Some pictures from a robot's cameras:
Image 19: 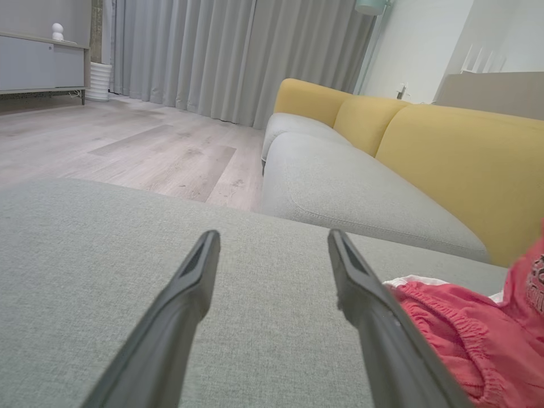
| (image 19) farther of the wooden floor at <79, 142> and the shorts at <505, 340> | The wooden floor. |
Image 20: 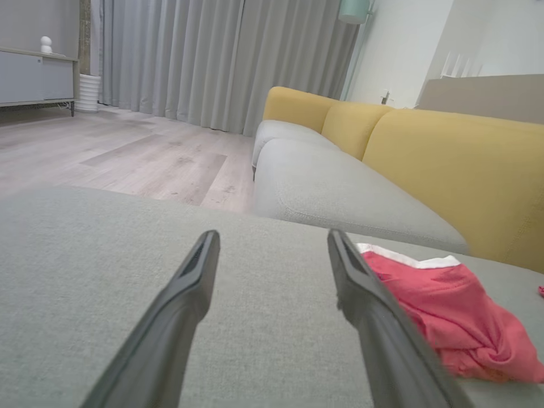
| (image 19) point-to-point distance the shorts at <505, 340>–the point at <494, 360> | 2.0 cm. |
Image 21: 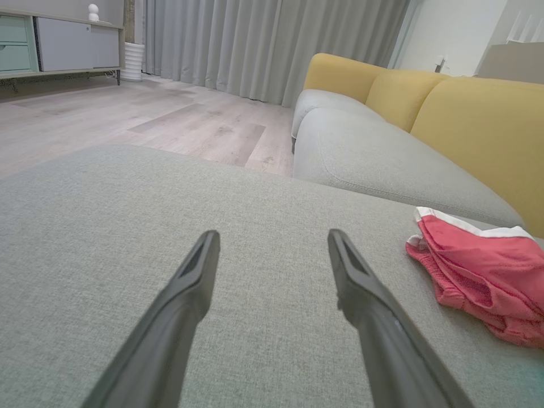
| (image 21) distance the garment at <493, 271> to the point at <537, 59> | 155.6 cm. |
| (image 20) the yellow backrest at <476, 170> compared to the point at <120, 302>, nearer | The point at <120, 302>. |
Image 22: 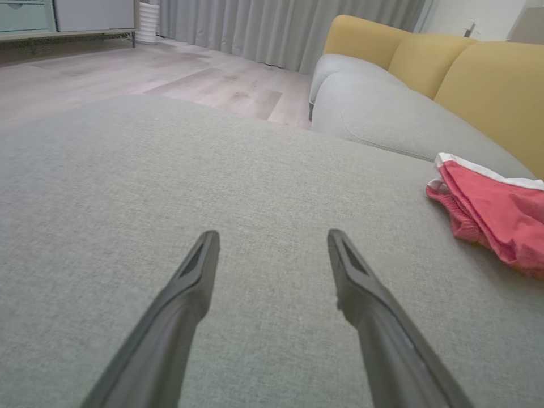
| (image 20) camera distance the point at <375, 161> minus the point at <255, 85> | -196.5 cm. |
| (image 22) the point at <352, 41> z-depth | 250.4 cm. |
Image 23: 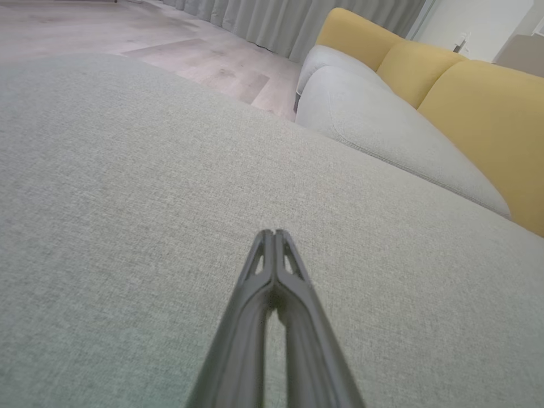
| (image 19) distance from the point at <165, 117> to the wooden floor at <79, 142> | 141.4 cm. |
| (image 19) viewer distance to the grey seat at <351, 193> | 72.3 cm. |
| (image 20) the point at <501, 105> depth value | 115.7 cm. |
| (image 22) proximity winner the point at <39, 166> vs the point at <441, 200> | The point at <39, 166>. |
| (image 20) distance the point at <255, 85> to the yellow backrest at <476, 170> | 309.9 cm. |
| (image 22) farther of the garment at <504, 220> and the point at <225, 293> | The garment at <504, 220>. |
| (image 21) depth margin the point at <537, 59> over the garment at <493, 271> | 96.5 cm. |
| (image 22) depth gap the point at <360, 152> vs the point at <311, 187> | 12.2 cm. |
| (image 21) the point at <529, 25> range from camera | 144.4 cm. |
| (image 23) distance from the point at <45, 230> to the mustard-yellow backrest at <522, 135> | 114.8 cm. |
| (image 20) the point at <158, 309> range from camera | 6.9 cm. |
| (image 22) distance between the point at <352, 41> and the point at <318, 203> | 275.0 cm. |
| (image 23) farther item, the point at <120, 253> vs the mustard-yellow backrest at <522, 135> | The mustard-yellow backrest at <522, 135>. |
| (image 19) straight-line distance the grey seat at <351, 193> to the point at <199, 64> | 328.5 cm. |
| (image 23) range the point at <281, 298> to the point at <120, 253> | 12.0 cm. |
